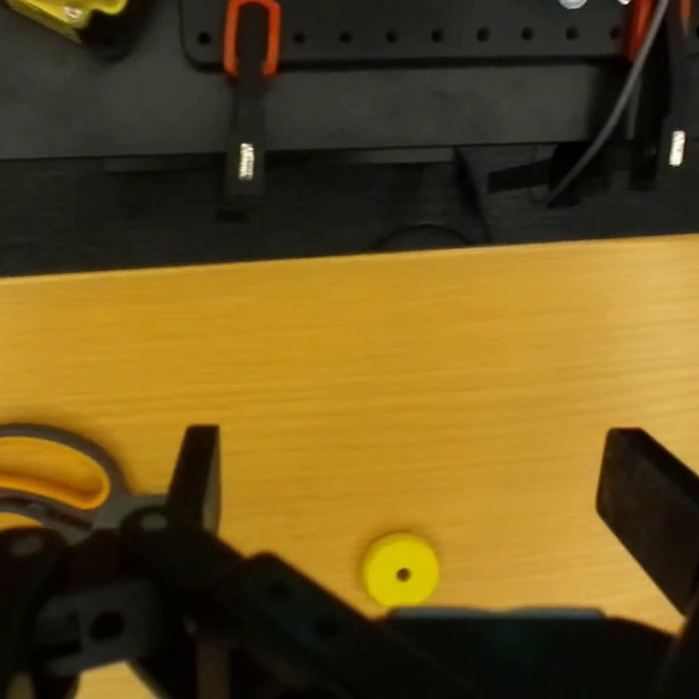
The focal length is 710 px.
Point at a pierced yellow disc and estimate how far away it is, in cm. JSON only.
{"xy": [398, 561], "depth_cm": 35.2}
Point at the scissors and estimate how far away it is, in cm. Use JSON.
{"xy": [70, 498], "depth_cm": 33.0}
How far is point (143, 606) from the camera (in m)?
0.112
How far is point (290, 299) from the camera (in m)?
0.330
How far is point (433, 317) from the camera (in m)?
0.336
